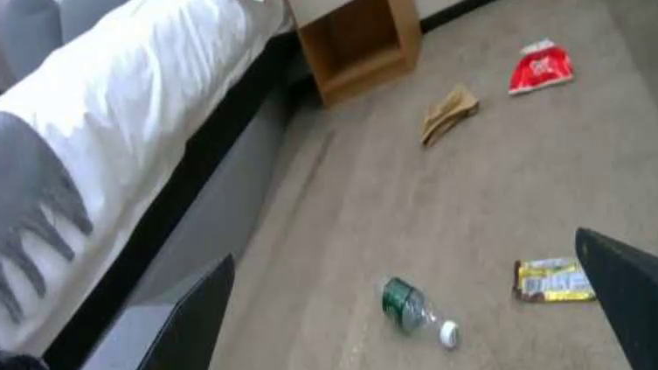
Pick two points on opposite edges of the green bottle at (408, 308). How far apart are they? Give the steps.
Real size ≈ 14.9 cm
Edge pixels: (384, 287), (452, 348)
Apparent size = √((452 − 384)² + (348 − 287)²) = 91 px
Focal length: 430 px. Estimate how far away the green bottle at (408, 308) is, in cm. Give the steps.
Distance = focal length × real size / apparent size = 430 × 14.9 / 91 = 70.4 cm
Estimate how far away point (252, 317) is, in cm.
105.2
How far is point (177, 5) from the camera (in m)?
1.23
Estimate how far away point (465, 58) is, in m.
1.53
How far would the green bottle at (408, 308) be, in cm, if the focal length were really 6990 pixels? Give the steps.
Distance = focal length × real size / apparent size = 6990 × 14.9 / 91 = 1144.5 cm
